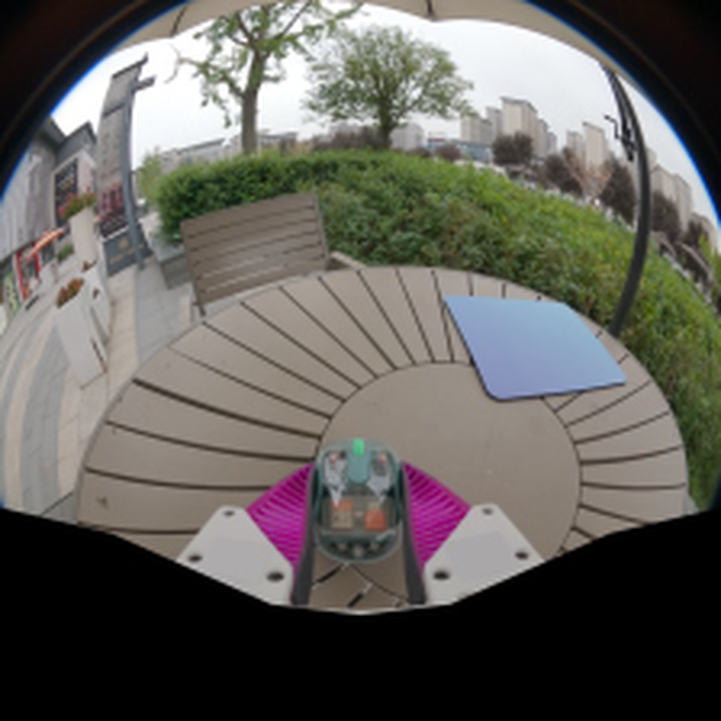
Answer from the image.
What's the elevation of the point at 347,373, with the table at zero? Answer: 0.0 cm
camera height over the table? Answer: 20.2 cm
